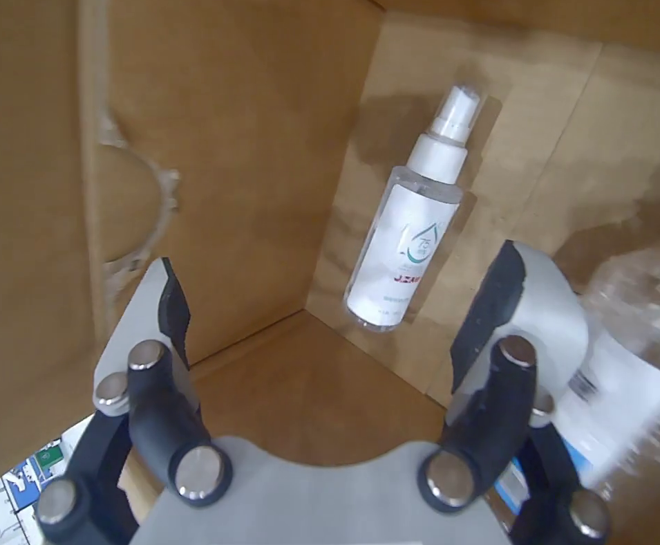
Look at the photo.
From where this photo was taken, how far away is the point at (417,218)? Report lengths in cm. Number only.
15.7
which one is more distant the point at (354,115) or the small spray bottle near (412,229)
point at (354,115)
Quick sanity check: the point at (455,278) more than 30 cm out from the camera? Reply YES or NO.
NO
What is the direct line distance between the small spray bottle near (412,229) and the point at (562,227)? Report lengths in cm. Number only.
7.1
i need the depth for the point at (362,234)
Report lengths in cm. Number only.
22.1
